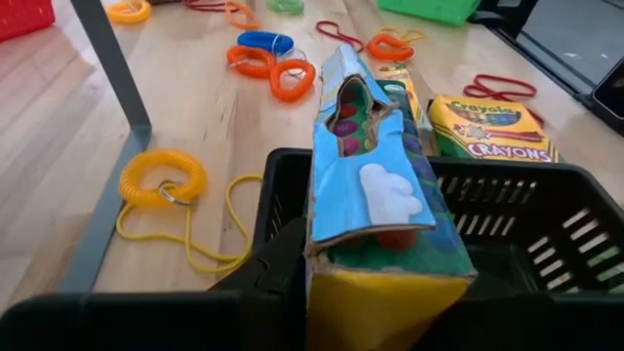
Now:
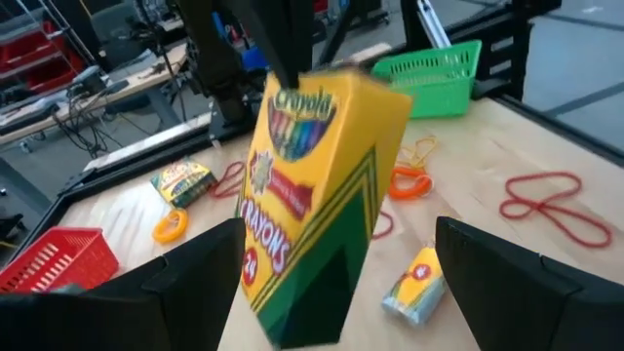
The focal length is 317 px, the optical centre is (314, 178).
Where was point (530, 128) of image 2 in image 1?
[511, 53]
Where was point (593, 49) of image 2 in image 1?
hidden
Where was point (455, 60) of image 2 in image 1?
out of view
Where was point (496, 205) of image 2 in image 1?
[462, 85]
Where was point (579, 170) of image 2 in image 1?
[538, 86]
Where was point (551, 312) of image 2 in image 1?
on the gripper
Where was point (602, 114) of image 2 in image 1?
hidden
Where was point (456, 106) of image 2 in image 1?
[456, 16]
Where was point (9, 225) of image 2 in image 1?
out of view
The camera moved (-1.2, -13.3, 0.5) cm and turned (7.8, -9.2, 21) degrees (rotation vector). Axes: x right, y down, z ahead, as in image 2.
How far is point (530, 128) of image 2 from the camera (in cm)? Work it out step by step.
Match in image 1: (511, 53)
Lens distortion: small
Without the rotation = (511, 53) rotated by (-7.8, 9.2, -21) degrees = (518, 16)
Disparity in y = 16 - 128 = -112 px
Pixels from centre = 16 - 178 = -162 px
Depth = (focal length · move down - pixels from centre · move ahead) / disparity = (317 · (-13.3) - (-162) · 0.5) / (-112) = (-4216.1 - (-81)) / (-112) = -4135.1 / (-112) = 36.9 cm
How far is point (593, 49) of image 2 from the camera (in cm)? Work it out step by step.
Match in image 1: hidden, so can't triangulate
Estimated depth ≈ 197.3 cm
